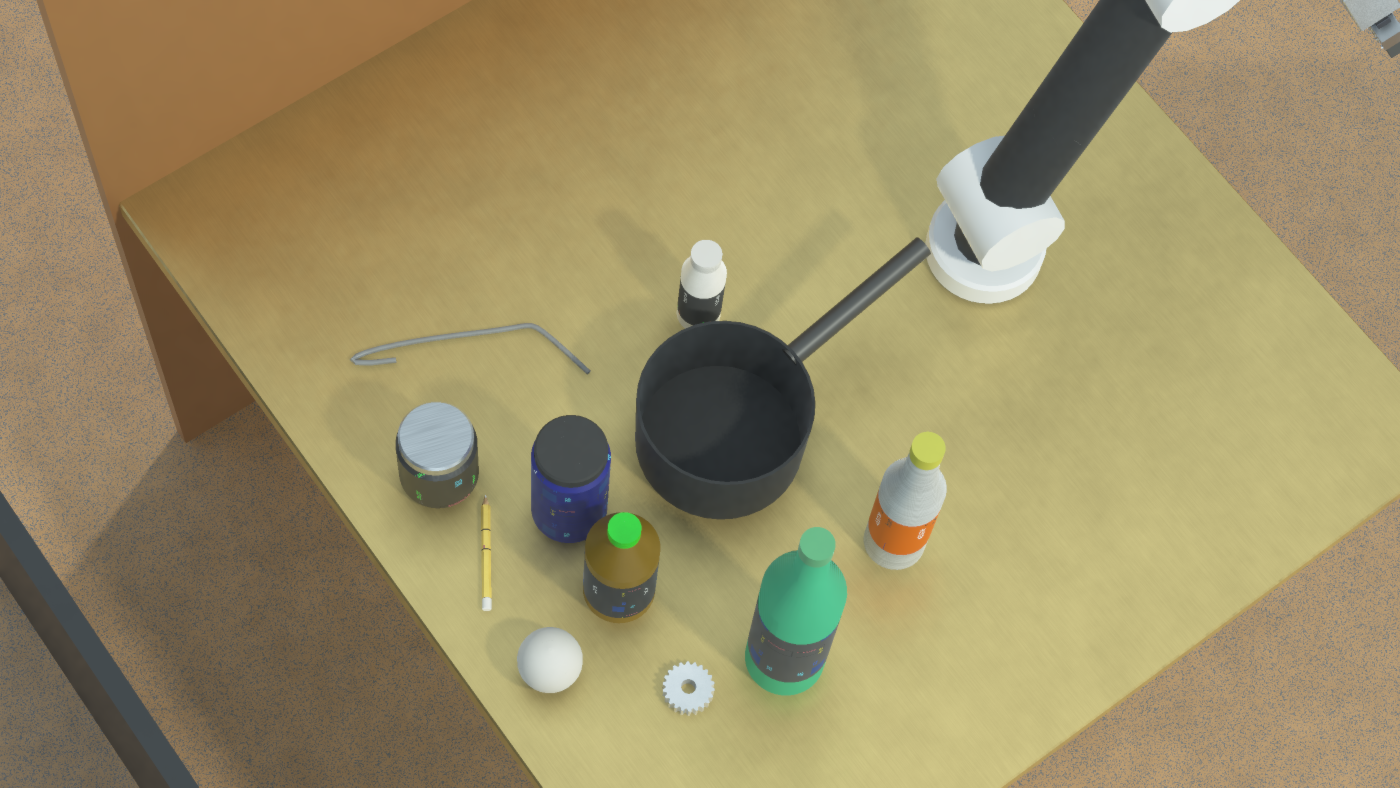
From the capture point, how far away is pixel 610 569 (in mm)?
2260

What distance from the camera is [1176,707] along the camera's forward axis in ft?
9.85

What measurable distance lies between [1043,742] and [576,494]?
0.50 meters

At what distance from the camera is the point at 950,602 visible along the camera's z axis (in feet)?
7.86

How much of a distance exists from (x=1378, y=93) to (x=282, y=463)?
1541mm

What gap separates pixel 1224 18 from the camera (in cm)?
341.2

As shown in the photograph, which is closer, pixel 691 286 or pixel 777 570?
pixel 777 570

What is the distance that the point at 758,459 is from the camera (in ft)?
8.01

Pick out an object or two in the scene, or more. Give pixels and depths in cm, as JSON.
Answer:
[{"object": "jar", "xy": [437, 455], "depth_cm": 232.5}]

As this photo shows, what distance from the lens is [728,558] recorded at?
2.40 meters

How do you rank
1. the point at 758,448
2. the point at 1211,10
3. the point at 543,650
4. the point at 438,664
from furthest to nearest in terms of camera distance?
1. the point at 438,664
2. the point at 758,448
3. the point at 543,650
4. the point at 1211,10

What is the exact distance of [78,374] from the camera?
309.3cm

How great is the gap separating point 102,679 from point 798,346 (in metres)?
0.72

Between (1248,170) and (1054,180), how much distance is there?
1026 millimetres

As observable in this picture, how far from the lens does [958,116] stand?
2.62 m

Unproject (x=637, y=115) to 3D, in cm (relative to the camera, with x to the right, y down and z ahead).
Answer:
(-6.5, -28.9, 259.6)

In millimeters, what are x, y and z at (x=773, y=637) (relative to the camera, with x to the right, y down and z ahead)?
(65, 216, 2219)

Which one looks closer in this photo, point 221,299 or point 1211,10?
point 1211,10
